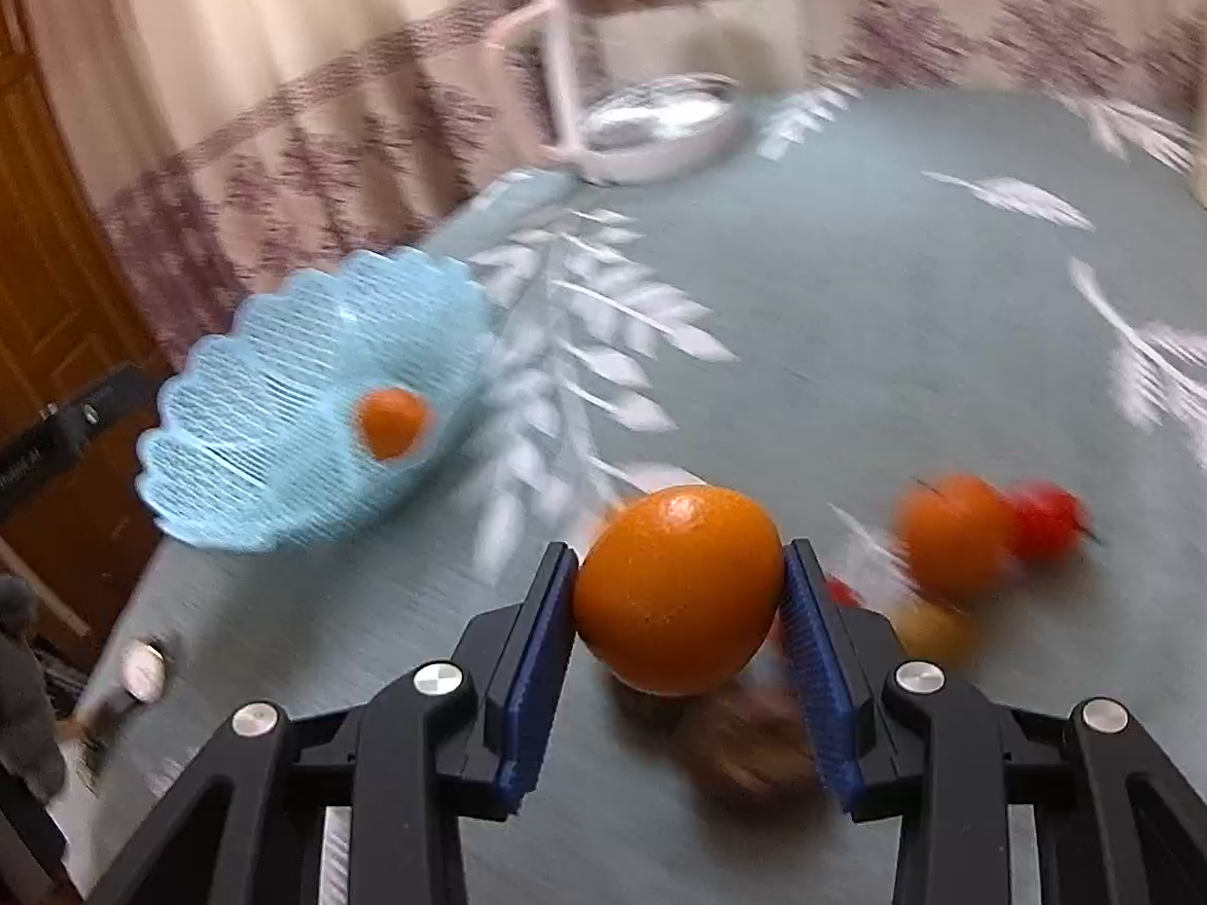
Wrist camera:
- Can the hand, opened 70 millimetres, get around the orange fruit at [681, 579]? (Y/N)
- Y
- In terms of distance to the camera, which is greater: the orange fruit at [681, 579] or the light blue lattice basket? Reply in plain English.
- The light blue lattice basket, by depth.
